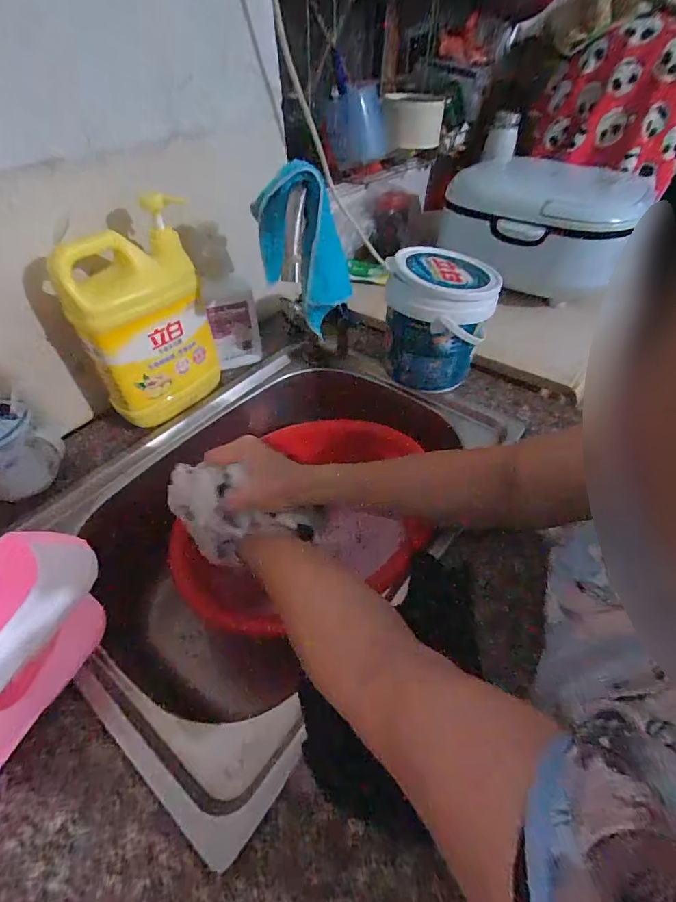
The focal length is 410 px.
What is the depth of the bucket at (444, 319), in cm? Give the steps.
Endpoints: (440, 248), (440, 393)
Real span ≈ 20.0 cm
Span in the image = 393 - 248 = 145 px
Distance = focal length · real span / span in the image = 410 · 20.0 / 145 = 56.6 cm
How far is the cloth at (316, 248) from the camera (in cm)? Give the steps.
Endpoints: (277, 172), (321, 335)
Real span ≈ 19.2 cm
Span in the image = √((321 - 277)² + (335 - 172)²) = 169 px
Distance = focal length · real span / span in the image = 410 · 19.2 / 169 = 46.6 cm
